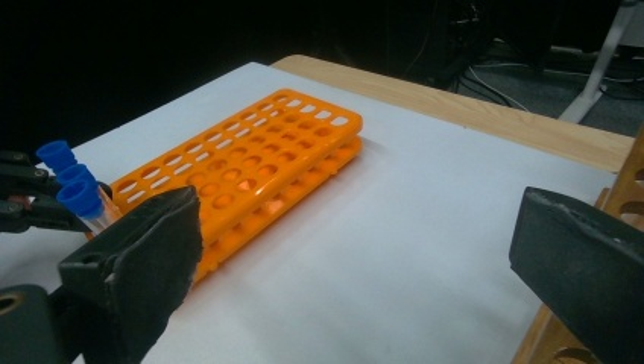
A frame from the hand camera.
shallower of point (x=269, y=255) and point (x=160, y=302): Point (x=160, y=302).
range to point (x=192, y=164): 11.7 in.
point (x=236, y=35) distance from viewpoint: 49.6 in.
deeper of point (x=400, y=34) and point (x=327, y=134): Point (x=400, y=34).
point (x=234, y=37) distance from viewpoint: 49.3 in.
